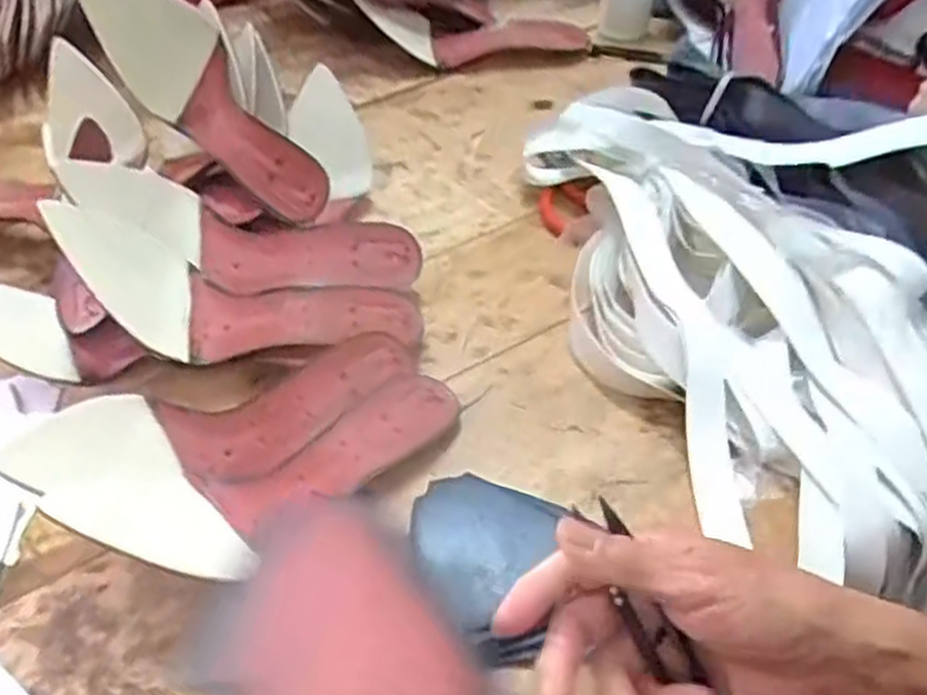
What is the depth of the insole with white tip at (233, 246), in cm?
55.8
